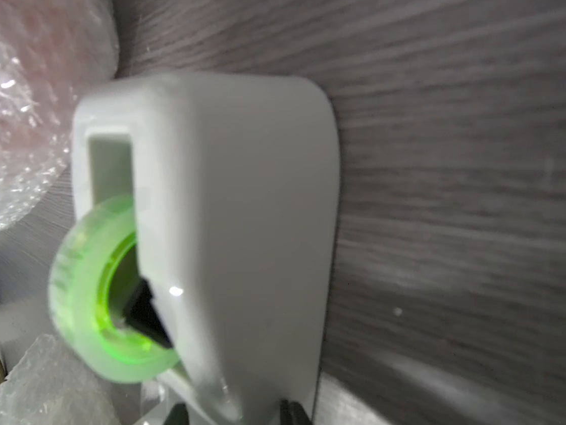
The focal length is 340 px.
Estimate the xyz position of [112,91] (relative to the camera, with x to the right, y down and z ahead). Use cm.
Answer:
(-3.8, -2.5, 7.2)

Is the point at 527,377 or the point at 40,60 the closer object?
the point at 527,377

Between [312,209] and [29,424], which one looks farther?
[29,424]

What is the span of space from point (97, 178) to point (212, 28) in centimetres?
6.2

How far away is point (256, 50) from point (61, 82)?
0.071 meters

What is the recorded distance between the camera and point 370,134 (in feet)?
0.279

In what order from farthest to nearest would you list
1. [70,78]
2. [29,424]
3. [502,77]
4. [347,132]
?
[29,424]
[70,78]
[347,132]
[502,77]

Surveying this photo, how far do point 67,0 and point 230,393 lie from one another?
0.127 meters

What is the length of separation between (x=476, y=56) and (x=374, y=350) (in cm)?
6.8

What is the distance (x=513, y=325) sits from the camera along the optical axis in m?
0.073

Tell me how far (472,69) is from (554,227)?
0.101ft

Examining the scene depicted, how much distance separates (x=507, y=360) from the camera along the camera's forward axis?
0.075m

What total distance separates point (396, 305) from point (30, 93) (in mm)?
127

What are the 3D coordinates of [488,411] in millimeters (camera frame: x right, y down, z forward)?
(44, 41, 78)

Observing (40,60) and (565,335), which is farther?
(40,60)

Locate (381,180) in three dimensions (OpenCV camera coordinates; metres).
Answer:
(0.023, -0.007, 0.085)

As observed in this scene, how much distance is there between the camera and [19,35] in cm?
9.8

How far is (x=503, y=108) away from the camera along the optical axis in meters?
0.069

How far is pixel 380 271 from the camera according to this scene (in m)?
0.089

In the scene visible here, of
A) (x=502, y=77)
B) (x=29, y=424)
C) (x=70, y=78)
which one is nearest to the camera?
(x=502, y=77)

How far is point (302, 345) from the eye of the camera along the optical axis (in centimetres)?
9.6

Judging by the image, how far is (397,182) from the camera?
0.272 ft

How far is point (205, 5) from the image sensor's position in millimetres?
113
